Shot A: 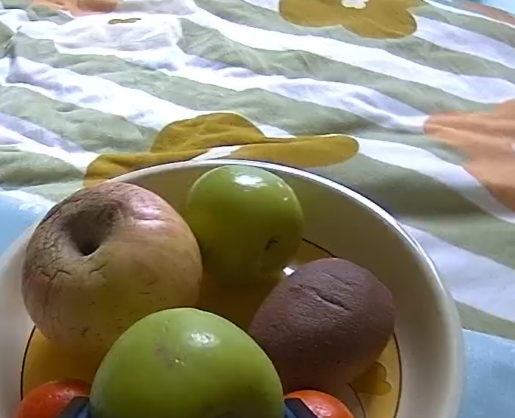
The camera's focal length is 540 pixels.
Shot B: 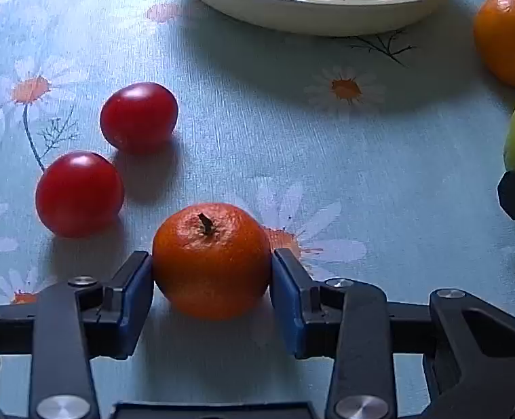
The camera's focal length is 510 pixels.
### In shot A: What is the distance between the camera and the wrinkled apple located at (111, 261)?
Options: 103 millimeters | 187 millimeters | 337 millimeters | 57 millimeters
187 millimeters

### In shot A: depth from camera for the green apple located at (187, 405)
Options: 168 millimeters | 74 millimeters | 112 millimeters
112 millimeters

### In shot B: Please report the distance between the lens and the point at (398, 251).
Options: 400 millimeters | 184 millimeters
184 millimeters

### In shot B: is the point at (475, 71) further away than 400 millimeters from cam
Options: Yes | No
No

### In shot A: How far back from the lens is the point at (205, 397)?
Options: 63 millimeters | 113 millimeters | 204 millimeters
113 millimeters

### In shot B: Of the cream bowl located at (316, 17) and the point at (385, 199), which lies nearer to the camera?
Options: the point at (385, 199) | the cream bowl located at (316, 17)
the point at (385, 199)

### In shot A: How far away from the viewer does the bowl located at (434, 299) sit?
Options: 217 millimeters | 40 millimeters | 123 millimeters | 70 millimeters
217 millimeters

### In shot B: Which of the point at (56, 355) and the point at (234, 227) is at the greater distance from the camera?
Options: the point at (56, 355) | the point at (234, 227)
the point at (234, 227)

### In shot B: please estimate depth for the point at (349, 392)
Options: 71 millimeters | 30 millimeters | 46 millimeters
71 millimeters

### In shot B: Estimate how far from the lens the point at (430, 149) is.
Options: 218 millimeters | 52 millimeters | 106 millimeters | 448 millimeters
218 millimeters

